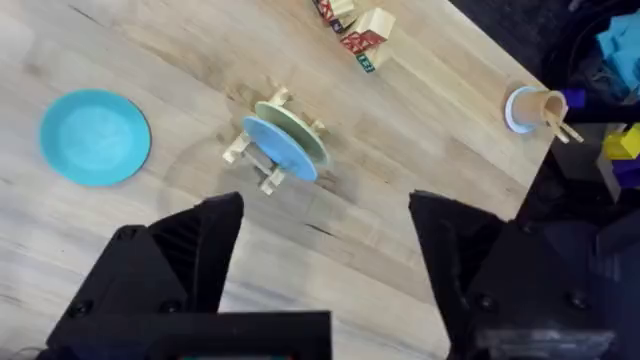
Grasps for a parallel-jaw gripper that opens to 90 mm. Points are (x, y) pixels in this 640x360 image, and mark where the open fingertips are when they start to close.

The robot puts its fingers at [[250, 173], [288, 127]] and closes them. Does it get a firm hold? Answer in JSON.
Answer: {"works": false, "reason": "finger_hits_object"}

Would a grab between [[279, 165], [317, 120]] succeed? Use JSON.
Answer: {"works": true}

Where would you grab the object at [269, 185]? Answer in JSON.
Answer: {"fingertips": [[305, 185], [325, 139]]}

